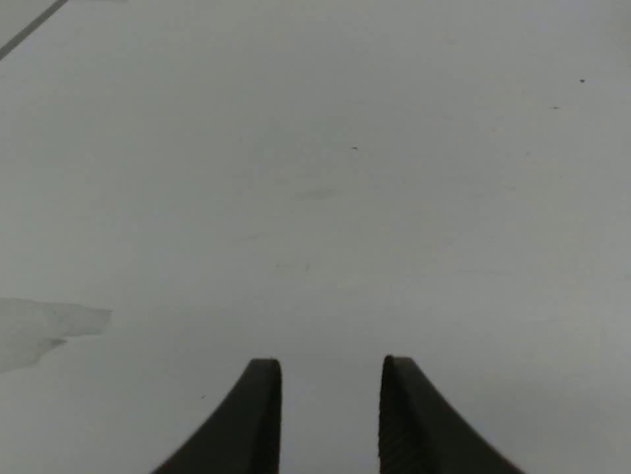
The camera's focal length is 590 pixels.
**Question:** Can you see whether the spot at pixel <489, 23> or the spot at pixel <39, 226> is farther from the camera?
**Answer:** The spot at pixel <489, 23>, by depth.

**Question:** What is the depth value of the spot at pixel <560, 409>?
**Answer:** It's about 23.6 cm away.

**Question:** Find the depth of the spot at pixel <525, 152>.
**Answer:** Depth: 36.2 cm.

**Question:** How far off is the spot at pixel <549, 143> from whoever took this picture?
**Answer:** About 36.9 cm.

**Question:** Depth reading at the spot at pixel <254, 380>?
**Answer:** I'd say 10.2 cm.

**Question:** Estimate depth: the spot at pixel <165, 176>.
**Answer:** About 33.8 cm from the camera.

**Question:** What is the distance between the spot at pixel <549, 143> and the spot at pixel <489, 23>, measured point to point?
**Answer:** Around 16.6 cm, point to point.

